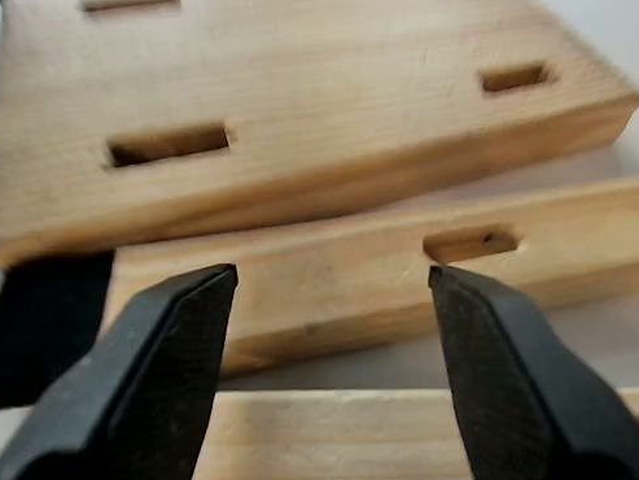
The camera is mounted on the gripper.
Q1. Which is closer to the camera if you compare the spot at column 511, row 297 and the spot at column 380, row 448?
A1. the spot at column 511, row 297

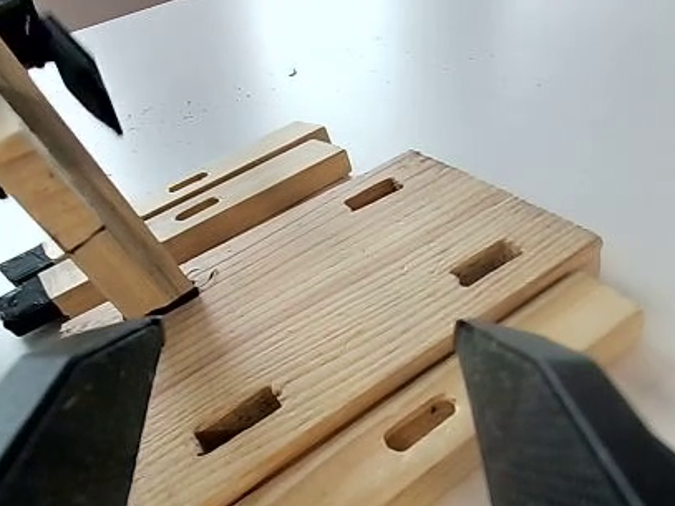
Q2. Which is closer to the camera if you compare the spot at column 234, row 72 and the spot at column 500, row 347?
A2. the spot at column 500, row 347

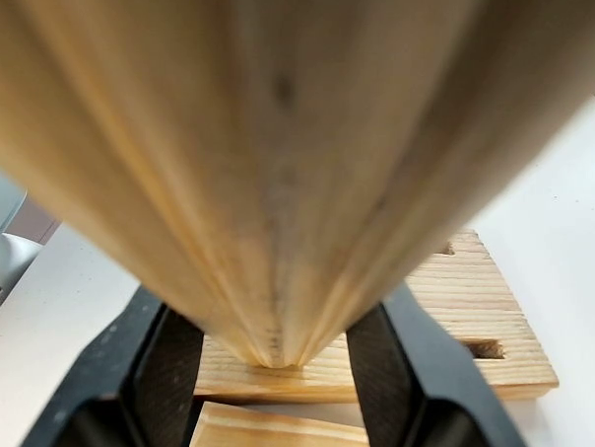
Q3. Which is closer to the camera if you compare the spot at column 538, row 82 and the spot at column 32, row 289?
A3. the spot at column 538, row 82

